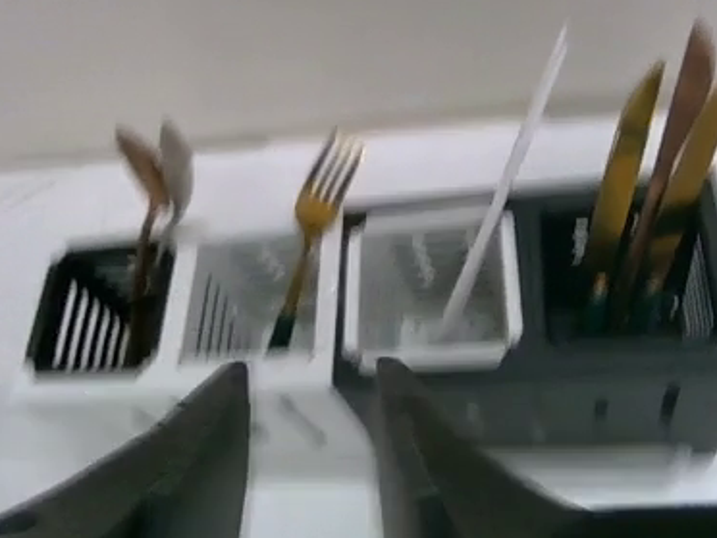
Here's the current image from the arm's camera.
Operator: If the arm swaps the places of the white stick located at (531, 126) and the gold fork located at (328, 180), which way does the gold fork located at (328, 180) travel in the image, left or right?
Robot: Right
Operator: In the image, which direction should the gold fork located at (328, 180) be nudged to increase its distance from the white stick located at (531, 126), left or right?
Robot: Left
